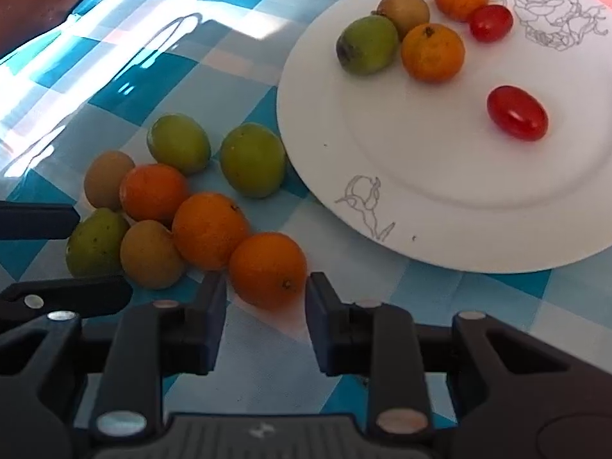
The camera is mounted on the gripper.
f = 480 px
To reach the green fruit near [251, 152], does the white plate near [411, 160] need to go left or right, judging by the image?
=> left
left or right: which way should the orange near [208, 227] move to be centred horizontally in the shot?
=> right
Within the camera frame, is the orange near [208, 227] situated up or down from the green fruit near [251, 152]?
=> down
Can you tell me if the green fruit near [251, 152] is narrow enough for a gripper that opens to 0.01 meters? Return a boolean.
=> false
